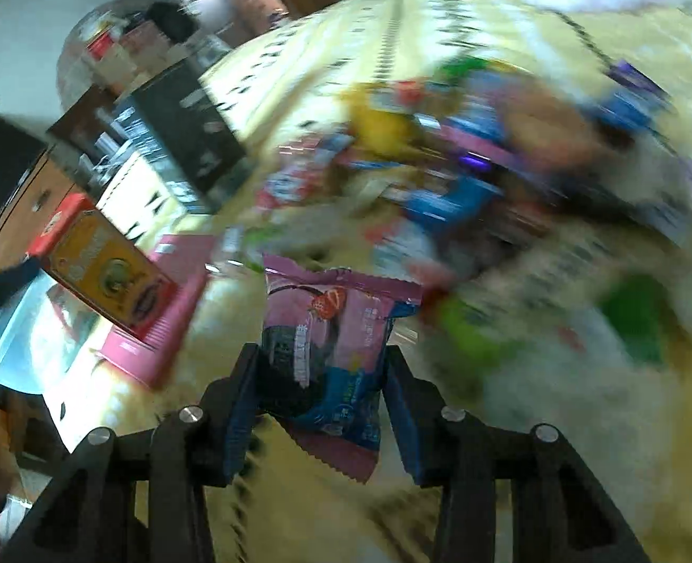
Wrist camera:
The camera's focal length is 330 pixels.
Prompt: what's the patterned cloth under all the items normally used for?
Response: It's normally used to cover and protect a surface such as a bed or table.

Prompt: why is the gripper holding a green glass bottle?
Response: It isn't, it's holding a small pink and blue packet.

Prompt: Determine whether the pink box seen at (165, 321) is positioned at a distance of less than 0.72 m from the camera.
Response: Yep.

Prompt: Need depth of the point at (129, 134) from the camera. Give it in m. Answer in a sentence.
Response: The point at (129, 134) sits 0.306 m from the camera.

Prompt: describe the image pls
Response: A black two-finger gripper holds a small wrapped packet above a yellow patterned cloth, with a blurry pile of colorful packets behind it and several boxes off to the left.

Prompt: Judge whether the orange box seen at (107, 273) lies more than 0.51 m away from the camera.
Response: Nope.

